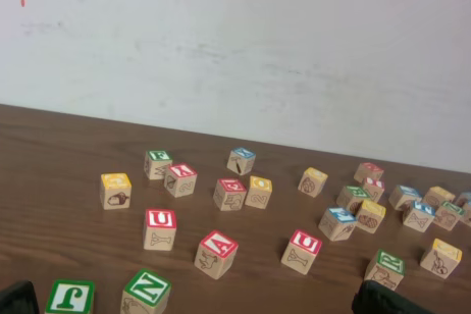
For the slowest grab of the block seen at 69,308, should the gripper parked at the left or right edge of the picture be used?

Right

If the block seen at 69,308 were shoved straight away from the wooden cube seen at 216,248, which way would it slide in the camera's view, right or left?

Left

If you crop this photo a little at a time from the top edge, which of the wooden cube seen at 216,248 or the block seen at 69,308 gets cut off first?

The wooden cube

